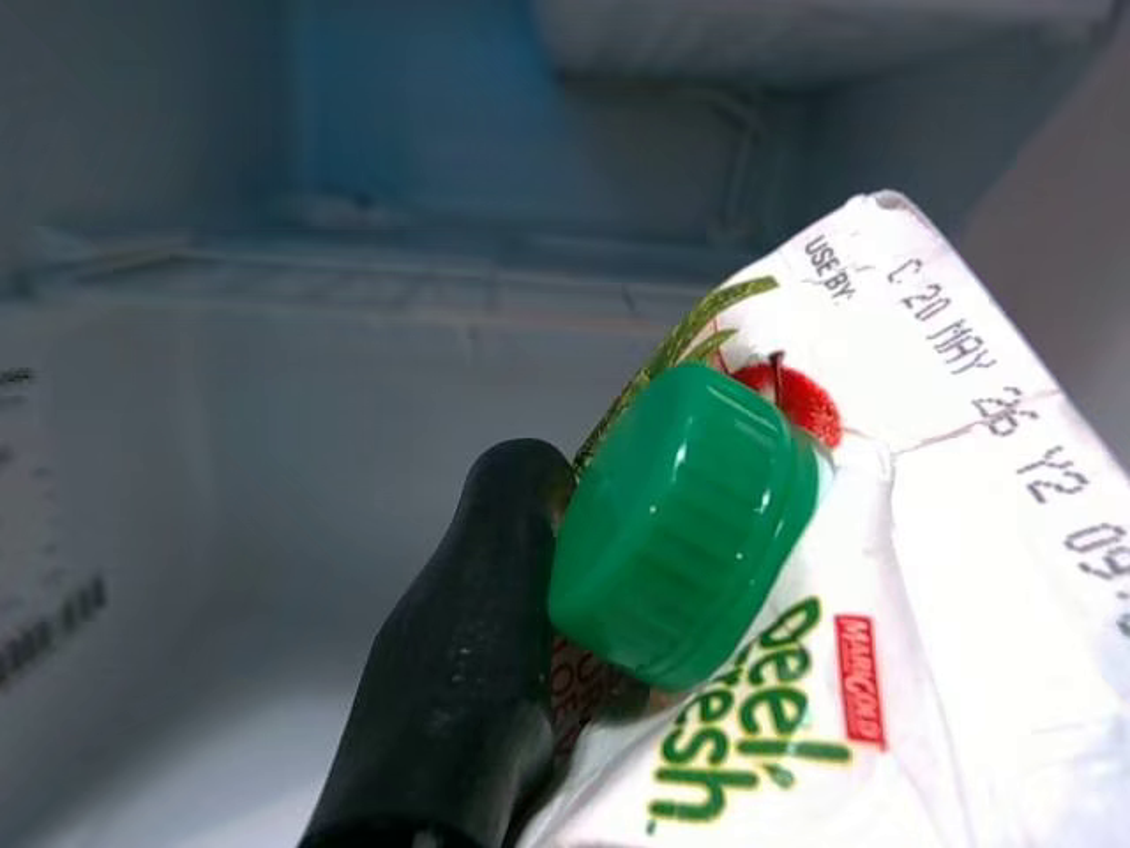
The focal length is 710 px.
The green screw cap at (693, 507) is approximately 0.8 inches in width.
